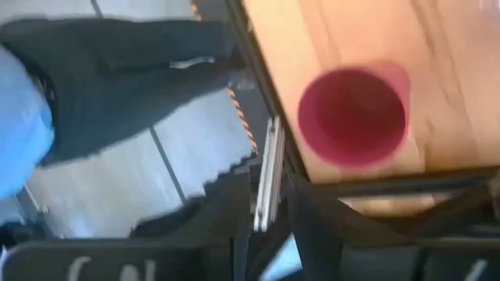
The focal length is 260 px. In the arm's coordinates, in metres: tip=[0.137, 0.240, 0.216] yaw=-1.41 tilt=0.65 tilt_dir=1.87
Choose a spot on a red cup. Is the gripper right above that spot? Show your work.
Red cup: pixel (365, 143)
Where the gripper would land: (385, 84)
Gap right in the image ≈ 0.011 m (measured parallel to the ground, though from here the point appears left of the landing spot)
Gap up in the image ≈ -0.024 m
Image right, in the arm's axes = (cos(yaw), sin(yaw)) = (cos(-1.41), sin(-1.41)) = (0.160, -0.987)
Image up, in the arm's axes = (-sin(yaw), cos(yaw)) = (0.987, 0.160)
Move = gap right · image right + gap up · image up = 0.011 · (0.160, -0.987) + (-0.024) · (0.987, 0.160) = (-0.022, -0.015) m
New position = tip + move = (0.137, 0.240) + (-0.022, -0.015) = (0.115, 0.225) m
Distance to move = √((-0.022)² + (-0.015)²) = 0.027 m
Lined up (within 0.02 m)? 0.027 ≥ 0.02, so no
